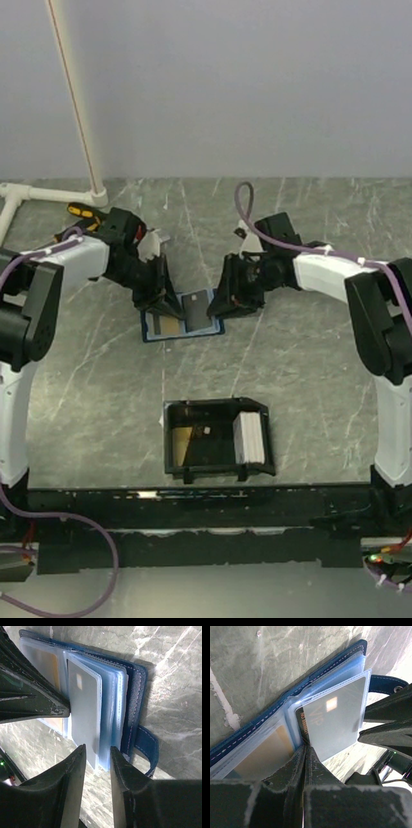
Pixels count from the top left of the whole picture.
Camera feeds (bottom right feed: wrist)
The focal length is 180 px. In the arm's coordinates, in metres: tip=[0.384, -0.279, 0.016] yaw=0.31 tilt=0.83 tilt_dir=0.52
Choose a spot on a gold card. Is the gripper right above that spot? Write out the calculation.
Gold card: pixel (262, 757)
Going straight down, the gripper lands at: (301, 745)
Error right in the picture ≈ -0.040 m
Error up in the picture ≈ 0.027 m, ignoring height (the point only appears below the landing spot because of the viewpoint)
Picture right, in the arm's axes = (cos(yaw), sin(yaw)) = (cos(0.31), sin(0.31)) = (0.952, 0.305)
Picture up, in the arm's axes = (-sin(yaw), cos(yaw)) = (-0.305, 0.952)
Move = error right · picture right + error up · picture up = -0.040 · (0.952, 0.305) + 0.027 · (-0.305, 0.952) = (-0.046, 0.014) m
Goal = tip + move = (0.384, -0.279) + (-0.046, 0.014) = (0.338, -0.265) m
Length of the move = √((-0.046)² + 0.014²) = 0.048 m
Lined up (within 0.02 m)? 0.048 ≥ 0.02, so no
